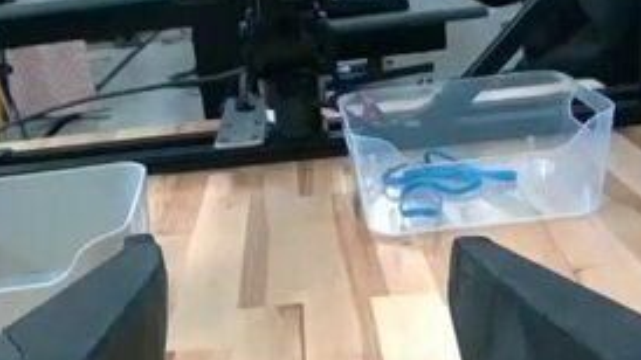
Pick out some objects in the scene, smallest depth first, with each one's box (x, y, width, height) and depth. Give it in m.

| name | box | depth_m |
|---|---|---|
| blue cable | [381, 150, 136, 67] | 0.615 |
| clear plastic bin | [339, 72, 274, 164] | 0.716 |

